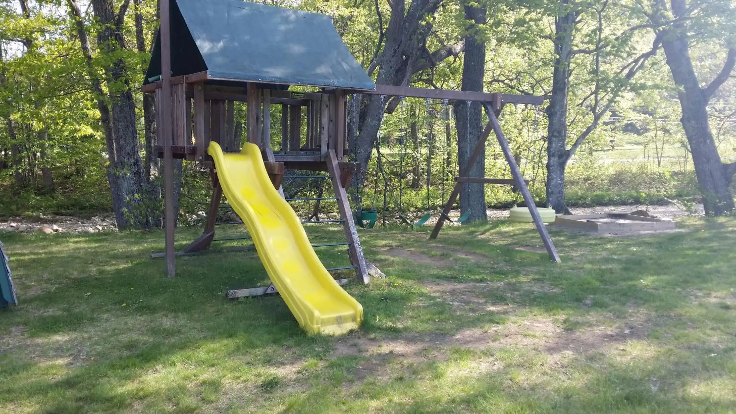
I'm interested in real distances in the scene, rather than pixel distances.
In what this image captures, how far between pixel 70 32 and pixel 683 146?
69.0 ft

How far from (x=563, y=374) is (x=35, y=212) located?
17984mm

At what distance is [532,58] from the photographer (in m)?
18.0

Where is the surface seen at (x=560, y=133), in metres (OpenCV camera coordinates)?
(3.99, -1.52, 12.16)

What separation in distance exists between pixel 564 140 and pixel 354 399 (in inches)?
391

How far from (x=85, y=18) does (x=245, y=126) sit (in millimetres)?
4397

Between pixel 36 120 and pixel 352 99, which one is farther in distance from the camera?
pixel 36 120

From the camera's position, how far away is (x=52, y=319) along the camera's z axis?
5.49m

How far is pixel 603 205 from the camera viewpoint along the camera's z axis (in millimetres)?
21297

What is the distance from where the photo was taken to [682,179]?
19047 millimetres

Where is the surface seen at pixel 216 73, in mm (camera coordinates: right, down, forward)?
(-1587, -1400, 6148)

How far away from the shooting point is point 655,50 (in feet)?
41.9

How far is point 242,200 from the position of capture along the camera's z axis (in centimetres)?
606

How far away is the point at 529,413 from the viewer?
3432 mm

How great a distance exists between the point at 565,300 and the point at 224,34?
4898mm

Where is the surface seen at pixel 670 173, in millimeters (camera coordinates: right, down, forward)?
(11474, -1278, 22266)

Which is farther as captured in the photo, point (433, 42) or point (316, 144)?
point (433, 42)

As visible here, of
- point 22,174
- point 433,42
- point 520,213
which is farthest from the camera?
point 22,174

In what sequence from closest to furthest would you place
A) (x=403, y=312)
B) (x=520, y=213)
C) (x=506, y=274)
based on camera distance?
(x=403, y=312)
(x=506, y=274)
(x=520, y=213)

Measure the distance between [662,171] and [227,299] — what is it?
2165cm

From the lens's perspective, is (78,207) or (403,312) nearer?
(403,312)

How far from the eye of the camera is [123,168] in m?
12.4

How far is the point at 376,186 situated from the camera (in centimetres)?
1594
